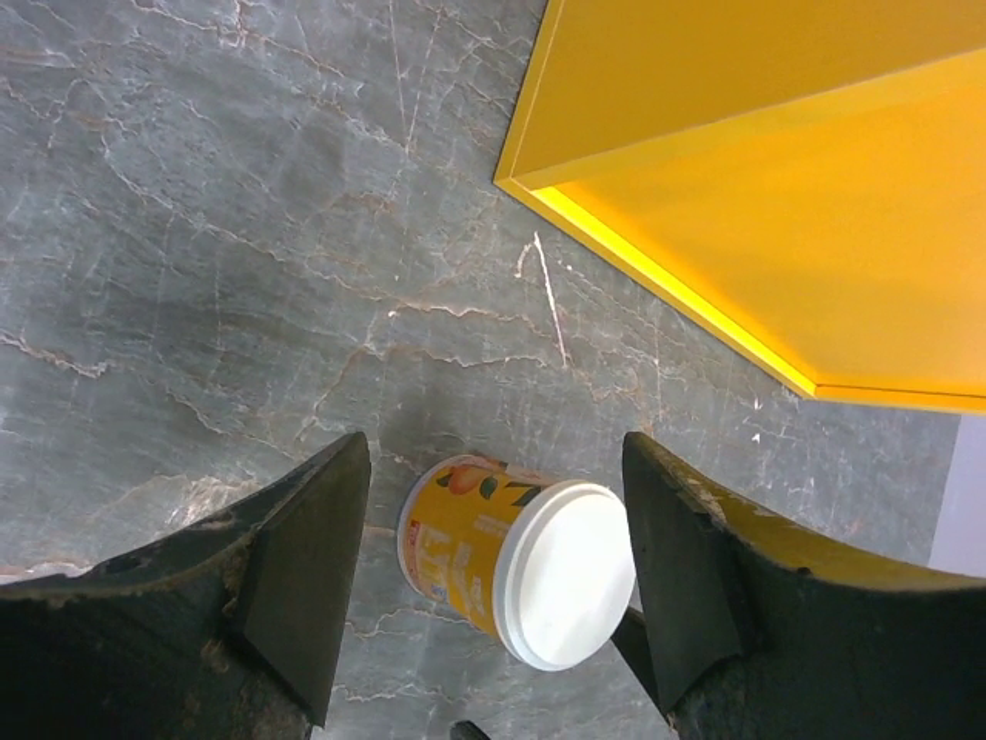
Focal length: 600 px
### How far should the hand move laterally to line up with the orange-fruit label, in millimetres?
left 11 millimeters

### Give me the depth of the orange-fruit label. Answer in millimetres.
219 millimeters

